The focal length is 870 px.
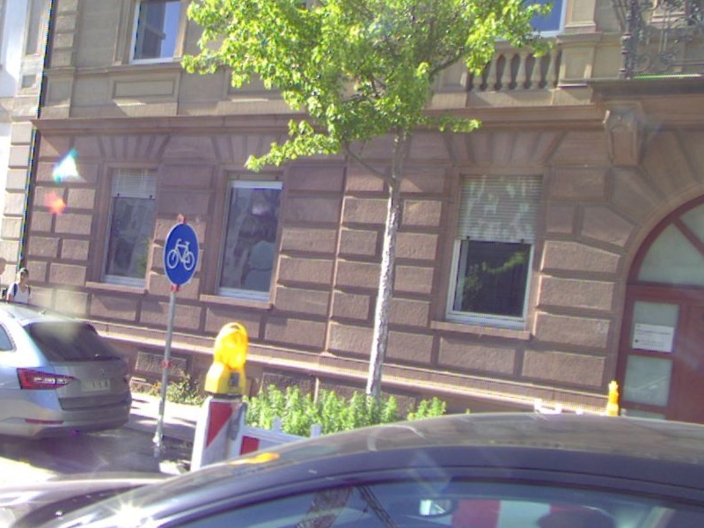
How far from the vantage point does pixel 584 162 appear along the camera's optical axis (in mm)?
11539

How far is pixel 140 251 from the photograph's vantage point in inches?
564

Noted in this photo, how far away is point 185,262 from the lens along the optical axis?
8.30 metres

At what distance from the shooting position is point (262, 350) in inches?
510

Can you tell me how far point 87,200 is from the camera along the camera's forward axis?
1446 centimetres

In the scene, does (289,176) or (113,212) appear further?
(113,212)

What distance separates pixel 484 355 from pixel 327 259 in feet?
8.46

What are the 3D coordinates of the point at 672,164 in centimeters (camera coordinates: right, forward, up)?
(359, 1116, 108)

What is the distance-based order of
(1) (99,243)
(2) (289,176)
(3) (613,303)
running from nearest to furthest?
(3) (613,303)
(2) (289,176)
(1) (99,243)

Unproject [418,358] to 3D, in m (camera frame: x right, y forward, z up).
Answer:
(0.84, 11.98, -1.22)

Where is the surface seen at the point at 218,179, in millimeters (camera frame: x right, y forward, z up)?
(-2092, 13596, 1277)

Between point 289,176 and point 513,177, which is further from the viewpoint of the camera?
point 289,176

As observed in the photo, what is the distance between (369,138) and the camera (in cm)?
813

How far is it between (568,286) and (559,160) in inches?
59.3

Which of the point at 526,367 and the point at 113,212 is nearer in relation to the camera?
the point at 526,367

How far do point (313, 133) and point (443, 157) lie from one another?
4408 millimetres

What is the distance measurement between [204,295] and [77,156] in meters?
3.56

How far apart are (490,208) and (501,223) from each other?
253 mm

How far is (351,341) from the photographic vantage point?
12.4 metres

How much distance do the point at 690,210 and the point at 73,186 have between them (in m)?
9.29

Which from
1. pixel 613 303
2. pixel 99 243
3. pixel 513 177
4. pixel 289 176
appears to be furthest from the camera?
pixel 99 243

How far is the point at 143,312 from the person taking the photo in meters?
13.8

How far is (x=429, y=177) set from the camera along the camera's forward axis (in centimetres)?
1221
